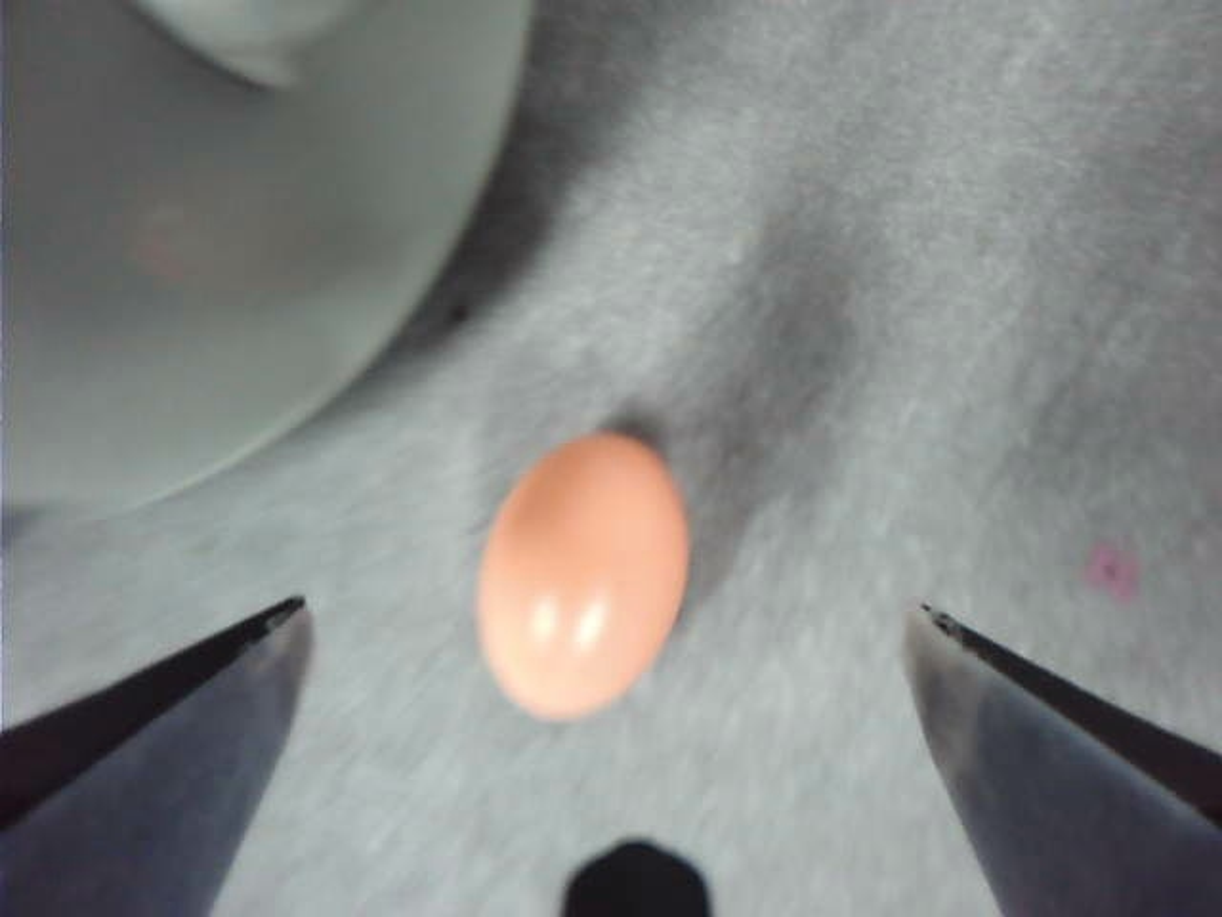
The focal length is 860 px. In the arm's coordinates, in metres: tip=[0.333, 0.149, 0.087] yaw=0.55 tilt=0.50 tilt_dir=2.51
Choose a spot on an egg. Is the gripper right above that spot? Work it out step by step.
Egg: at (583, 572)
Where the gripper would land: (663, 601)
Offset right in the image ≈ -0.015 m
Offset up in the image ≈ 0.006 m
Image right, in the arm's axes = (cos(yaw), sin(yaw)) = (cos(0.55), sin(0.55)) = (0.853, 0.523)
Image up, in the arm's axes = (-sin(yaw), cos(yaw)) = (-0.523, 0.853)
Move = offset right * image right + offset up * image up = -0.015 * (0.853, 0.523) + 0.006 * (-0.523, 0.853) = (-0.016, -0.003) m
Goal = tip + move = (0.333, 0.149) + (-0.016, -0.003) = (0.317, 0.146) m
Length of the move = sqrt((-0.016)^2 + (-0.003)^2) = 0.016 m
Lined up (within 0.02 m)? 0.016 < 0.02, so yes
